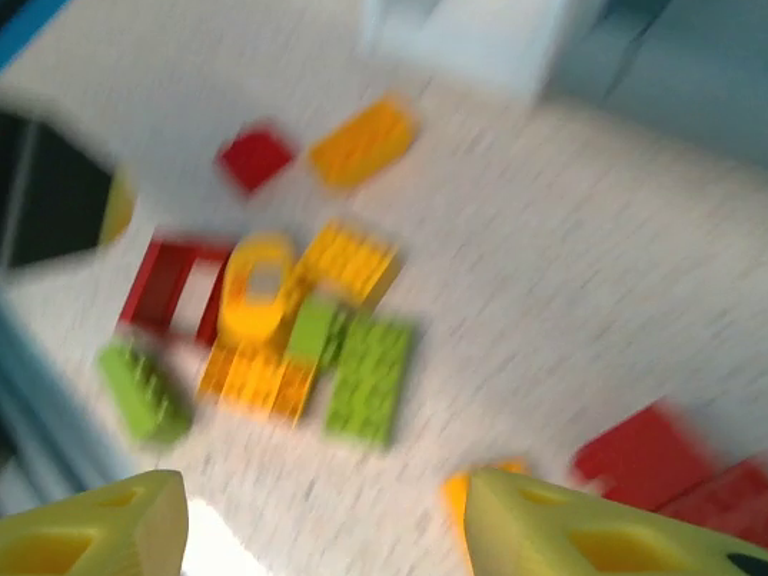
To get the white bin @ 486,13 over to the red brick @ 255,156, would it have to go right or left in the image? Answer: left
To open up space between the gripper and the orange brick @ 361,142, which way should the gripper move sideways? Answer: left
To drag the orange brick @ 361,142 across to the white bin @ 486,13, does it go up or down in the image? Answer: up
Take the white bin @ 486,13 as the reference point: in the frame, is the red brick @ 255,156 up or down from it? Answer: down
